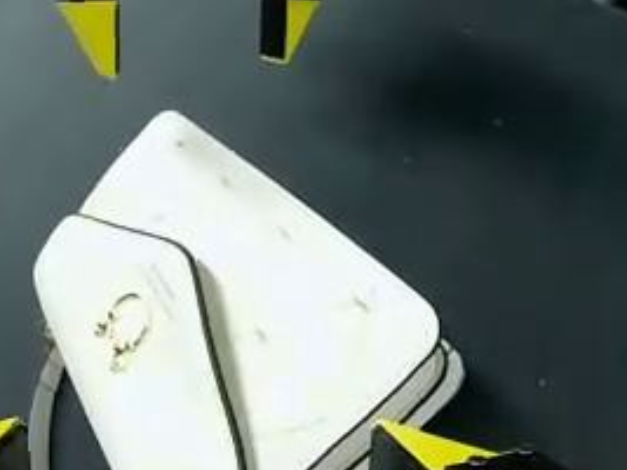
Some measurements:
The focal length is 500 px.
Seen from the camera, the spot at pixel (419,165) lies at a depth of 25.7 cm.
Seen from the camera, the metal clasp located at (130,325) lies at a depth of 20.0 cm.
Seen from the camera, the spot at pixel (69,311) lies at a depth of 22.2 cm.
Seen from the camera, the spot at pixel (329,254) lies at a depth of 18.1 cm.
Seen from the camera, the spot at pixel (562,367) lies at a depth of 18.0 cm.
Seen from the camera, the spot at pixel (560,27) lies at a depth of 26.9 cm.
